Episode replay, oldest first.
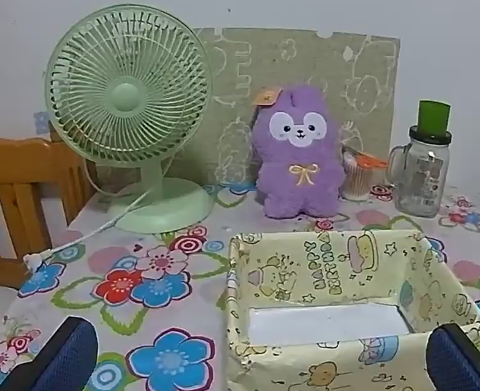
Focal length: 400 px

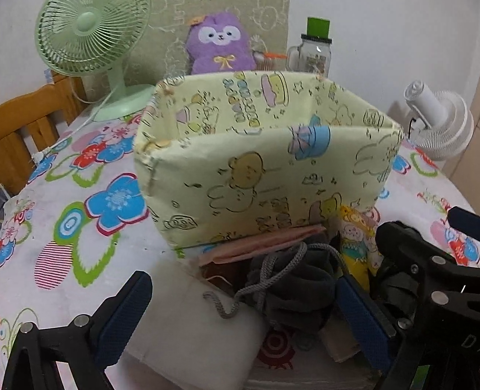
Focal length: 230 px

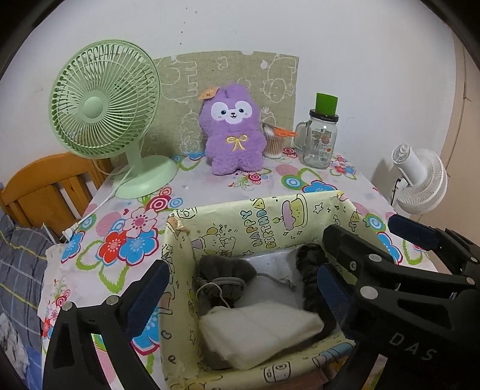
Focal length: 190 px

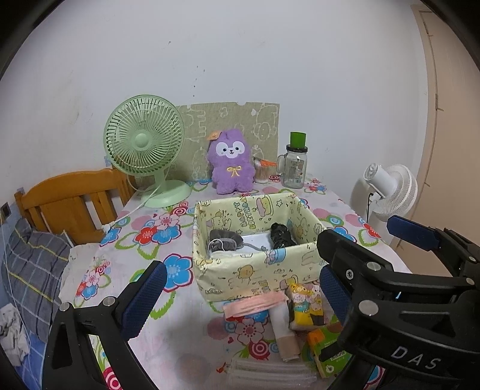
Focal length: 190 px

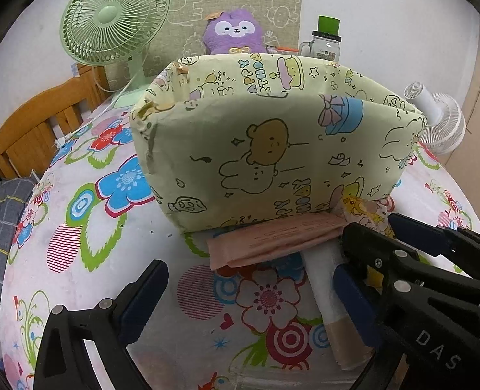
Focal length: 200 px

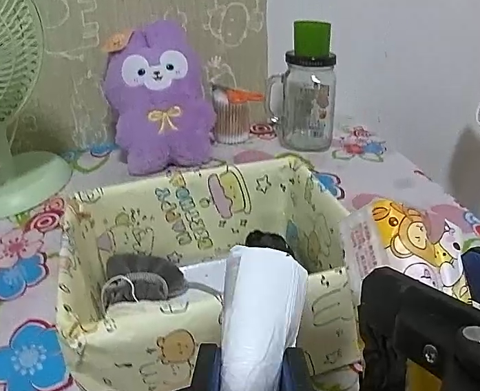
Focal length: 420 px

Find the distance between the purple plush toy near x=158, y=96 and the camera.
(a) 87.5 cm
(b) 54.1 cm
(b) 54.1 cm

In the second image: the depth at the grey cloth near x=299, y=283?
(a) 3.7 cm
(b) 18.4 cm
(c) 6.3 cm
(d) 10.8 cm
(d) 10.8 cm

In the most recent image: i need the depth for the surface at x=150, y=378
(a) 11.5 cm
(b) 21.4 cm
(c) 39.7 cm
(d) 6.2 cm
(b) 21.4 cm

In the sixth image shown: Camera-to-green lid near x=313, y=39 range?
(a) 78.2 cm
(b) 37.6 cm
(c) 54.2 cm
(c) 54.2 cm

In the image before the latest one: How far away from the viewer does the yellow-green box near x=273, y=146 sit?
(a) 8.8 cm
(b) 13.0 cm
(a) 8.8 cm

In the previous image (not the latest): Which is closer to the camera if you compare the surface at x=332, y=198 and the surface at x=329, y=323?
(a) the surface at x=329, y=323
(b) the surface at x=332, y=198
(a) the surface at x=329, y=323

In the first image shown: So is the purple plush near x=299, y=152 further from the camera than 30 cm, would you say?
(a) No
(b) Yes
(b) Yes

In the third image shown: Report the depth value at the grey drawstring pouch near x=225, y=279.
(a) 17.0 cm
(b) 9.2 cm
(a) 17.0 cm

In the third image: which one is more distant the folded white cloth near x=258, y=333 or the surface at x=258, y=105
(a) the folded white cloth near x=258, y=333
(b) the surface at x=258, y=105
(b) the surface at x=258, y=105

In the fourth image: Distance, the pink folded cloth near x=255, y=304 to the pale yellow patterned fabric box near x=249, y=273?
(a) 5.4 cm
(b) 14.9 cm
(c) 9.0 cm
(a) 5.4 cm

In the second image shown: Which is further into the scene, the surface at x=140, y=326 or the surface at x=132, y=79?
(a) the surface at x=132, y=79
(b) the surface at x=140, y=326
(a) the surface at x=132, y=79

